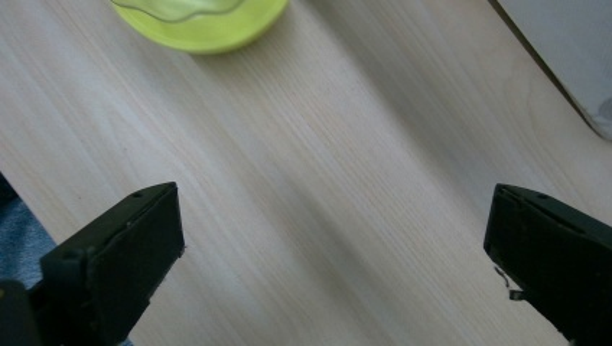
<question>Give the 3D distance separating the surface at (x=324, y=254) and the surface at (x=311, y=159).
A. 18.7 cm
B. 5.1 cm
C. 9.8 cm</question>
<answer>B</answer>
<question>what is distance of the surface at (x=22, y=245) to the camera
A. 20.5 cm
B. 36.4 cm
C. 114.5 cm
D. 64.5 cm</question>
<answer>A</answer>
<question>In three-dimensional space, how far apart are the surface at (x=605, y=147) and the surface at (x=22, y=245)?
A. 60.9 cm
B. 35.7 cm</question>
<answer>B</answer>
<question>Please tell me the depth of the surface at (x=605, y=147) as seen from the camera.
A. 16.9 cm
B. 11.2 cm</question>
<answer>A</answer>
